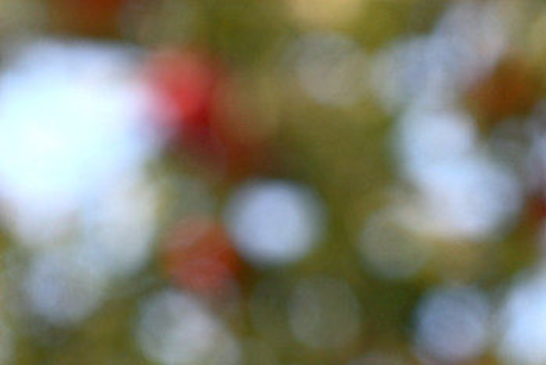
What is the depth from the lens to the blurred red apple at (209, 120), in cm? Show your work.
Edges: (170, 49), (232, 176)
True size parallel to the image plane: about 7.2 cm
Size in pixels = sqrt((232 - 170)^2 + (176 - 49)^2) = 141 px
Focal length: about 6450 px
Depth = focal length * true size / size in pixels = 6450 * 7.2 / 141 = 329.4 cm
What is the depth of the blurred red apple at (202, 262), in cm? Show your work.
Edges: (162, 258), (241, 258)
True size parallel to the image plane: about 4.2 cm
Size in pixels = 241 - 162 = 79 px
Depth = focal length * true size / size in pixels = 6450 * 4.2 / 79 = 342.9 cm
